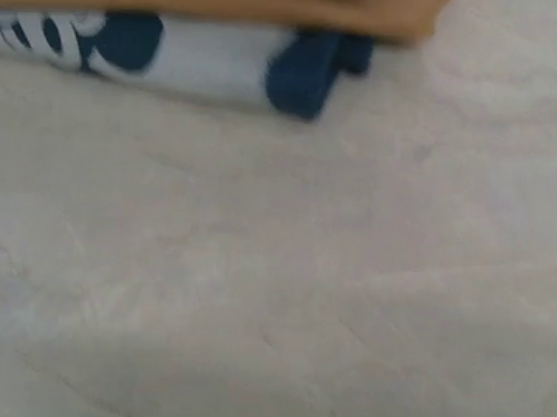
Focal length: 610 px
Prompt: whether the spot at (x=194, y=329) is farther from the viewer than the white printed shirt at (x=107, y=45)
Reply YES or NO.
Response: NO

